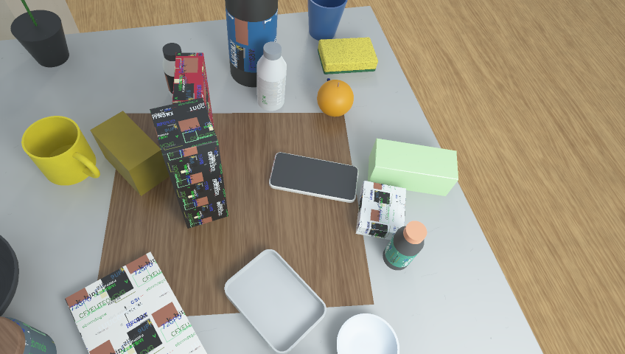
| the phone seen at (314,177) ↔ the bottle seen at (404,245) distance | 20.4 centimeters |
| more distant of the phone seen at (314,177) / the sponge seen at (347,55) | The sponge |
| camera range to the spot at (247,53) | 76.8 centimeters |
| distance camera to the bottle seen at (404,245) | 61.4 centimeters |
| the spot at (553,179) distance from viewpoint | 176.4 centimeters |
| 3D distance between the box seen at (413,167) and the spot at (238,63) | 36.7 centimeters |
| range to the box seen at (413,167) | 71.4 centimeters |
